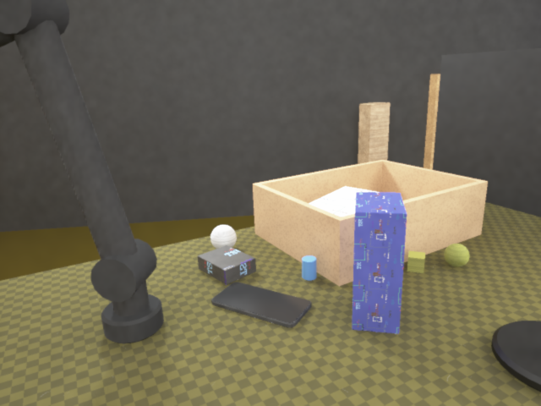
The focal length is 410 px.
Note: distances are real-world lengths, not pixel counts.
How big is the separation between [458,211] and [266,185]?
1.328 ft

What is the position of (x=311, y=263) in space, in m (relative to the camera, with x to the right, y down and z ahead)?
(0.072, 0.106, 0.714)

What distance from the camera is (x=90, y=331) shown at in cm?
60.4

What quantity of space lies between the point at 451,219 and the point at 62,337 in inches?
28.58

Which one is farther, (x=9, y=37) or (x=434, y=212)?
(x=434, y=212)

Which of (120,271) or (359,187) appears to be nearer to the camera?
(120,271)

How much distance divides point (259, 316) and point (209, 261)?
0.177 meters

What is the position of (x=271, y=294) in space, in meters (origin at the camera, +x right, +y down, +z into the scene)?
(0.002, 0.150, 0.668)

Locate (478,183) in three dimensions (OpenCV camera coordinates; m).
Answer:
(0.428, -0.039, 0.842)

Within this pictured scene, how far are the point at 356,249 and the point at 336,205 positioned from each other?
12.50 inches

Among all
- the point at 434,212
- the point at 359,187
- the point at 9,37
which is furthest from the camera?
the point at 359,187

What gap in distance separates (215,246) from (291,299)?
0.817 feet

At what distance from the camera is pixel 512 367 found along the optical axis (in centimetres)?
47.8

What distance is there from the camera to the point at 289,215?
801mm

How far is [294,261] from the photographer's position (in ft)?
2.625

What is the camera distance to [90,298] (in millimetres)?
696

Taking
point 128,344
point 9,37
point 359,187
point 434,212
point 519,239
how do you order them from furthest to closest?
1. point 359,187
2. point 519,239
3. point 434,212
4. point 128,344
5. point 9,37

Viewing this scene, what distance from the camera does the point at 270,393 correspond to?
0.472m

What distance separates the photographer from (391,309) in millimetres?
559

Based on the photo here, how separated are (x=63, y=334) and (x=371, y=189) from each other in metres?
0.790

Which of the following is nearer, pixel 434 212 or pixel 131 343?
pixel 131 343

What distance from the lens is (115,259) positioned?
0.537 meters

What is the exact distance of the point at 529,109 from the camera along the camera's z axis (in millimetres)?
961
